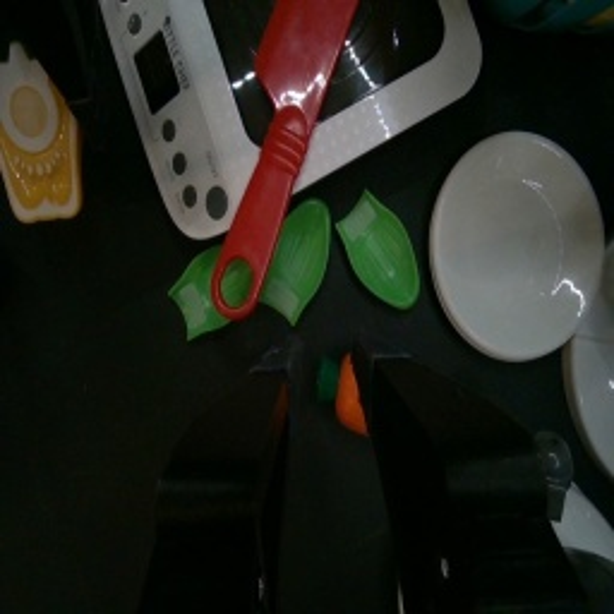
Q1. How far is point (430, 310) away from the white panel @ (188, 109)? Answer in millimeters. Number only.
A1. 189

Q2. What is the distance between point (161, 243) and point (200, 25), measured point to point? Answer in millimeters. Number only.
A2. 111

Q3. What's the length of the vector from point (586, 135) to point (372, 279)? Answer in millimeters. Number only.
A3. 171

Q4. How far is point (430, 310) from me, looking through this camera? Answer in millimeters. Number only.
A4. 263

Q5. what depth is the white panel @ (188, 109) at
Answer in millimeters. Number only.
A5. 237

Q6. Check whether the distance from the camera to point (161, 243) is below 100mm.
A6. No.

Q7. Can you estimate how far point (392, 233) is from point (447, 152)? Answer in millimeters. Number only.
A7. 61

